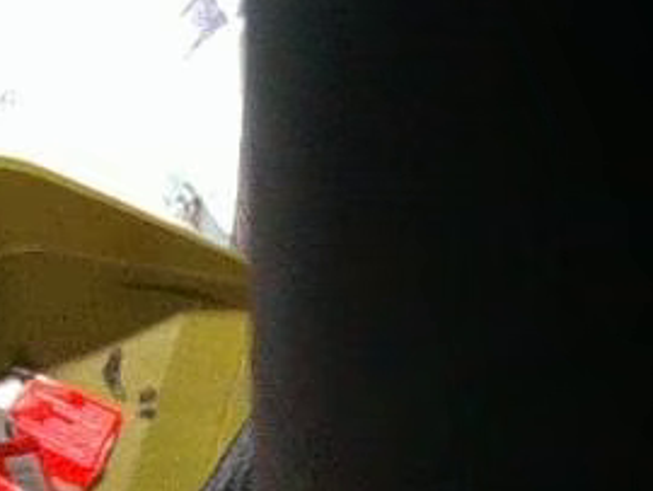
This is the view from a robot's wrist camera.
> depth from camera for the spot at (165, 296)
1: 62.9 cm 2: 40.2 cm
1
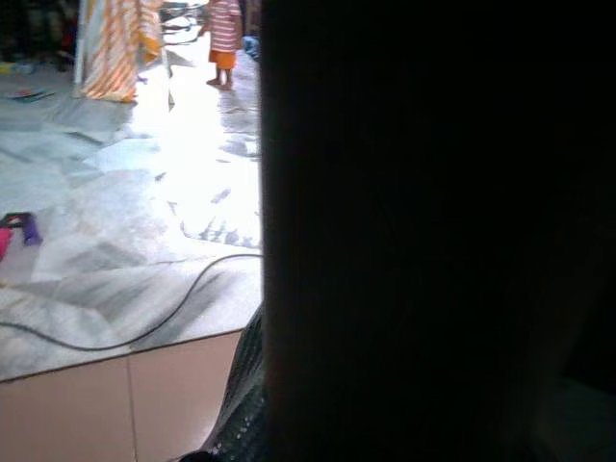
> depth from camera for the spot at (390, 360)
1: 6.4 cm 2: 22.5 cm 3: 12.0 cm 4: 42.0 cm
1
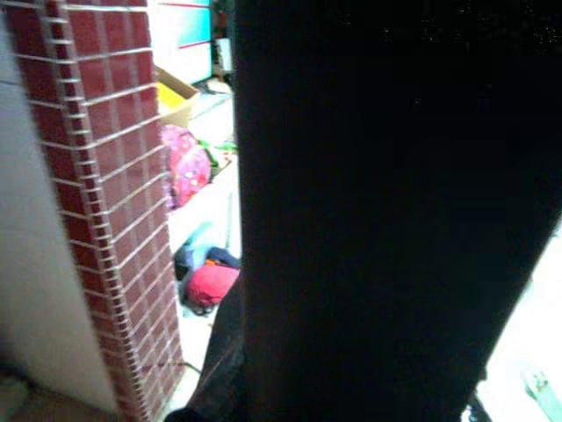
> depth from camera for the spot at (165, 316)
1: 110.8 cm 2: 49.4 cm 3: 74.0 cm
3
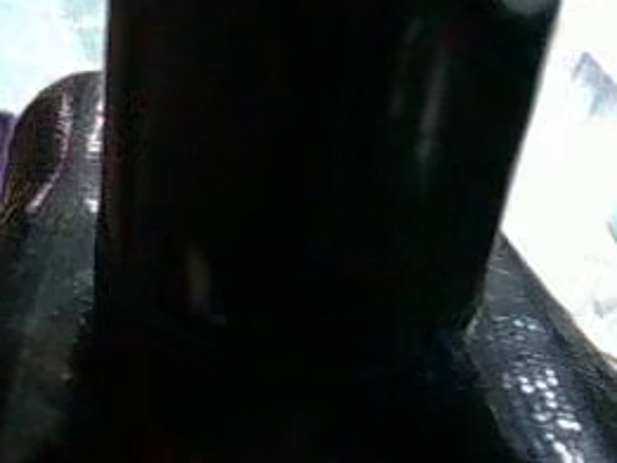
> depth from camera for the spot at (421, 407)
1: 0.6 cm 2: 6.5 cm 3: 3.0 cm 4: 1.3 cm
2
